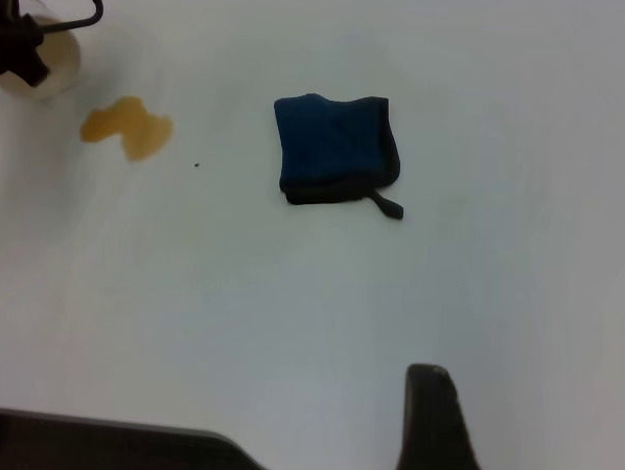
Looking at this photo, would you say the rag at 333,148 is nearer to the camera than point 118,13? Yep
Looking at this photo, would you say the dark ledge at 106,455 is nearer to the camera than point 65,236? Yep
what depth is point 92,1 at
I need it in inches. Approximately 28.7 in
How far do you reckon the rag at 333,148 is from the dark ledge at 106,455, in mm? Approximately 317 mm
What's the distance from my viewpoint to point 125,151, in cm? Approximately 61.0 cm
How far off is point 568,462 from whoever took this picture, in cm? Approximately 44.2 cm
